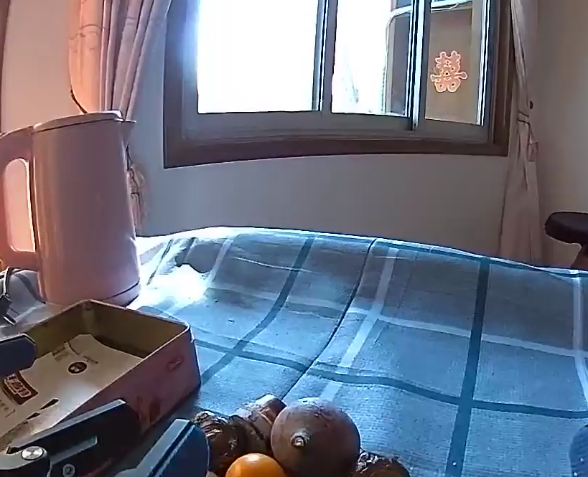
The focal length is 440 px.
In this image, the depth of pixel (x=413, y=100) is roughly 1.84 m.
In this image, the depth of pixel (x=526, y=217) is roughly 2.18 m.
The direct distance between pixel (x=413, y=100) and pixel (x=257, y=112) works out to 0.78 m.
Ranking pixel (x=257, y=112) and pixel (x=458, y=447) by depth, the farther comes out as pixel (x=257, y=112).
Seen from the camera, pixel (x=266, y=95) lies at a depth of 1.49 m.
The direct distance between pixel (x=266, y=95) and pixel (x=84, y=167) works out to 1.11 m.
